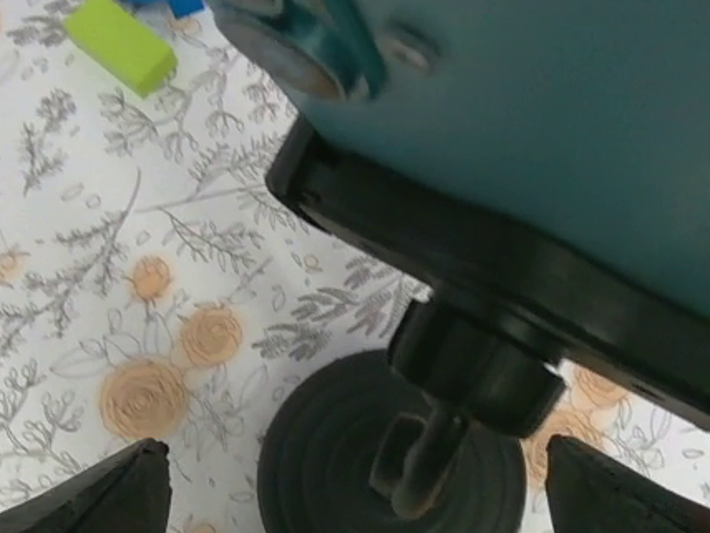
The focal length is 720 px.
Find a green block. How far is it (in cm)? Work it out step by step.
Pixel: (106, 30)
Edges: (78, 8), (164, 79)
Apparent size = √((164 − 78)² + (79 − 8)²) = 112 px
Physical size ≈ 5.5 cm
Distance from the camera = focal length × physical size ÷ apparent size = 720 × 5.5 ÷ 112 = 35.4 cm
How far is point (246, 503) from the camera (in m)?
0.308
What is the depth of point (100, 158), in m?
0.339
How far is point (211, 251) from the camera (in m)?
0.330
